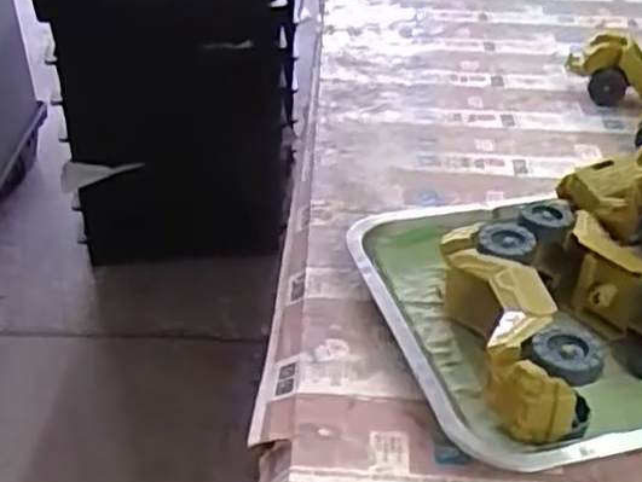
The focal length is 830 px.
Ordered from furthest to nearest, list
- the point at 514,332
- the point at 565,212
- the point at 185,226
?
the point at 185,226 → the point at 565,212 → the point at 514,332

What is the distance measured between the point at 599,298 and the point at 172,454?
1002mm

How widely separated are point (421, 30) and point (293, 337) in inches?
24.54

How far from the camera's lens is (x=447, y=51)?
1.051 metres

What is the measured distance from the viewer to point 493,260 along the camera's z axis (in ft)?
1.848

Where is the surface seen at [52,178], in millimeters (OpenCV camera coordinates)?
(-741, -174, 2264)

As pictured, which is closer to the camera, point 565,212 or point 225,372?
point 565,212

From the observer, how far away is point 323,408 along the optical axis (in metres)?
0.532

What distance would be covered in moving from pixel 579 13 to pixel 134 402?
39.14 inches

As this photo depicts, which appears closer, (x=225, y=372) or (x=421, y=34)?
(x=421, y=34)

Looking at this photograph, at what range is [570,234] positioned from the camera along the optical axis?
1.948 feet

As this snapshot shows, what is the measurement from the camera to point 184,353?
5.359ft

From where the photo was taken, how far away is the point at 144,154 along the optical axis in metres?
1.726

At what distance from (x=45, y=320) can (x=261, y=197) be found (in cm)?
52.3

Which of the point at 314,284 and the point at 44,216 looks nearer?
the point at 314,284

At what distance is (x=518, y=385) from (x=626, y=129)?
0.475 m

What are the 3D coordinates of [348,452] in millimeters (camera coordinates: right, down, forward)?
(16, 126, 506)

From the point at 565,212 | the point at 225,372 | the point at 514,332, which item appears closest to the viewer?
the point at 514,332

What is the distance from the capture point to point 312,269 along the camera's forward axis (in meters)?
0.655

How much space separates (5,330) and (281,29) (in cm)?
83.0

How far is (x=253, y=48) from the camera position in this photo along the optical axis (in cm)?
165.1

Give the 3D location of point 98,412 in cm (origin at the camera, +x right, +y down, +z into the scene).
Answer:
(-39.7, 30.6, 148.6)

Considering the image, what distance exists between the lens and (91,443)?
1.422 metres
